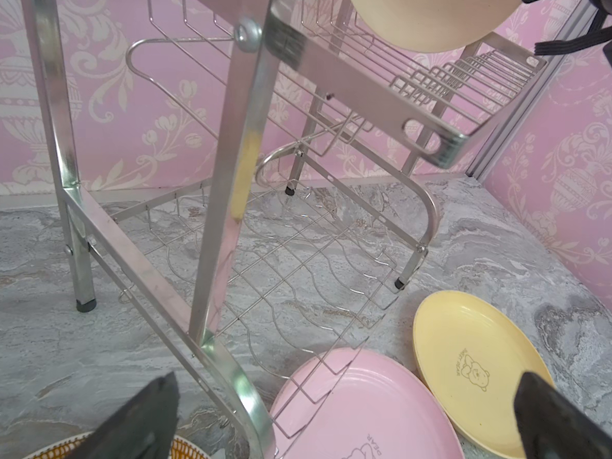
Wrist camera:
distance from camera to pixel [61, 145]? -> The z-distance from the camera to pixel [61, 145] is 258 mm.
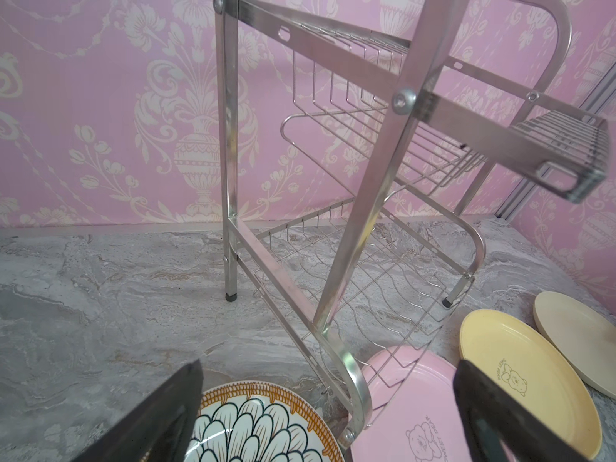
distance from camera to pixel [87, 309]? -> The z-distance from the camera to pixel [87, 309] is 353 mm.
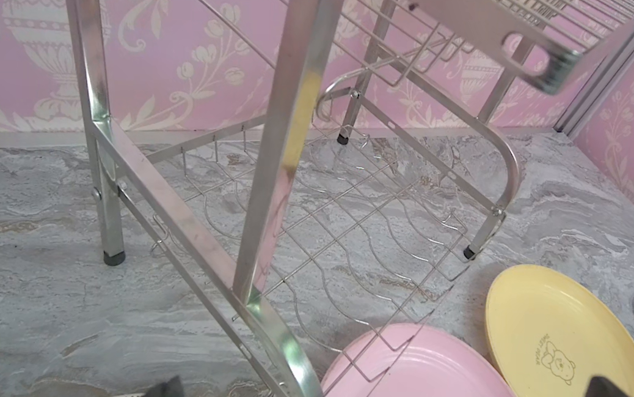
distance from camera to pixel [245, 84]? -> The z-distance from the camera to pixel [245, 84] is 529 mm.
